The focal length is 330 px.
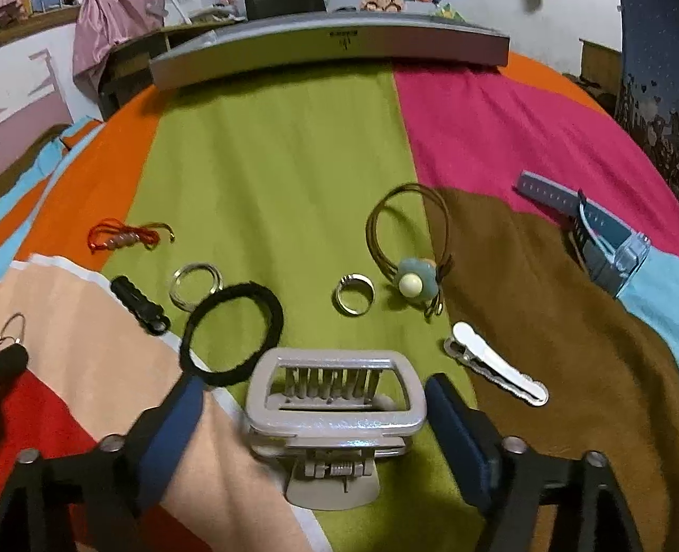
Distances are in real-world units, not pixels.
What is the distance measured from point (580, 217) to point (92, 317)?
0.305 m

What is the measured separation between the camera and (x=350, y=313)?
0.152 metres

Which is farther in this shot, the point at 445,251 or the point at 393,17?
the point at 393,17

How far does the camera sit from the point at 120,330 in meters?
0.139

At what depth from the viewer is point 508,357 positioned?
0.414 ft

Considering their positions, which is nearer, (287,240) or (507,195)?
(287,240)

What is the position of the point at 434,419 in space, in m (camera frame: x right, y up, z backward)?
(0.032, -0.047, -0.097)

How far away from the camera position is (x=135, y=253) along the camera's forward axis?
0.174m

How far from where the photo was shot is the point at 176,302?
0.507 ft

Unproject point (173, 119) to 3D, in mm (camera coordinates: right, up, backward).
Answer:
(-140, 138, -231)

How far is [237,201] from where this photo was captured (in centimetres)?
18.6

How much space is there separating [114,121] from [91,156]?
0.052m

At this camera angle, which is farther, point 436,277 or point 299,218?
point 299,218

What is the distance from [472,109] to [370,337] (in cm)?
19.7

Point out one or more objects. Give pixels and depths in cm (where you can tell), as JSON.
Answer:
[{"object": "black hair tie", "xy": [232, 327]}, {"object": "grey box", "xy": [330, 47], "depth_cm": 22.1}]

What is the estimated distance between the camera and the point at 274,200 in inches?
7.30

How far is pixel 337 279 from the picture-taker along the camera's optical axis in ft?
0.537

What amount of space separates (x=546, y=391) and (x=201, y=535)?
0.146m
